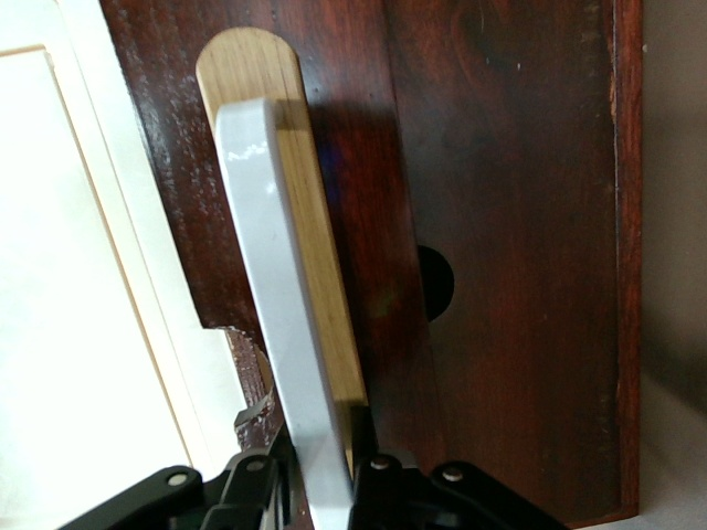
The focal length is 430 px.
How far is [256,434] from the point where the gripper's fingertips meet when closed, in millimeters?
28

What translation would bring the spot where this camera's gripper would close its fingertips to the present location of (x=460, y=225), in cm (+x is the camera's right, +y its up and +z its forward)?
(6.1, 7.4, 4.0)

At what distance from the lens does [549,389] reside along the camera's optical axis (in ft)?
0.746

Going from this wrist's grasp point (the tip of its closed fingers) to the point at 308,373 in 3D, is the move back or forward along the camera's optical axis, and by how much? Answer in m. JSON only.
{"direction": "back", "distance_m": 0.049}

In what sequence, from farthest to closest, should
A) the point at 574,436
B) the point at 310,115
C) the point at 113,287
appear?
1. the point at 574,436
2. the point at 113,287
3. the point at 310,115

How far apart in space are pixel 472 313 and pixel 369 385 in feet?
0.267

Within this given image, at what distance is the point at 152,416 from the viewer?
23.4 cm

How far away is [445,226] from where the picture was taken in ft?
0.668

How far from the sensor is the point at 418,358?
6.13 inches

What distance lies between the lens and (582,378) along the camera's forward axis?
0.741 ft

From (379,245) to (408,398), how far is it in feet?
0.196

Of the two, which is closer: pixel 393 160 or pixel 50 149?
pixel 393 160

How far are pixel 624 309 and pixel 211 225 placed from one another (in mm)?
201

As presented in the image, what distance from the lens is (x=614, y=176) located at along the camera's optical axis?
0.197m

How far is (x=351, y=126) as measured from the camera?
13.2 centimetres

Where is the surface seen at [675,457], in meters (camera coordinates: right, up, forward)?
(0.158, -0.092, 0.211)

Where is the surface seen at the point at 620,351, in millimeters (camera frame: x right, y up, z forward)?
(137, -42, 221)

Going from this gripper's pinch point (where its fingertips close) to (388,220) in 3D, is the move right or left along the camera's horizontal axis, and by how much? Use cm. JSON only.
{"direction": "right", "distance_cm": 2.2}

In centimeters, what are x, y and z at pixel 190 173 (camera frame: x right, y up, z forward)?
(-5.2, 3.1, 13.5)

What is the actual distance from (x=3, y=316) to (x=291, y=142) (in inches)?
7.89

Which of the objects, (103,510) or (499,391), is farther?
(499,391)

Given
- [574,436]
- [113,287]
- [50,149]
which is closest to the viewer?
[50,149]

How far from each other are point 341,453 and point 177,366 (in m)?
0.135

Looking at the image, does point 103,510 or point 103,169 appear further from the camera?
point 103,169

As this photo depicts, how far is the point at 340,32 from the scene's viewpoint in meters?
0.124

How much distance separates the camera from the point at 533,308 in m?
0.215

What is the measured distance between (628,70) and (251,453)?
8.42 inches
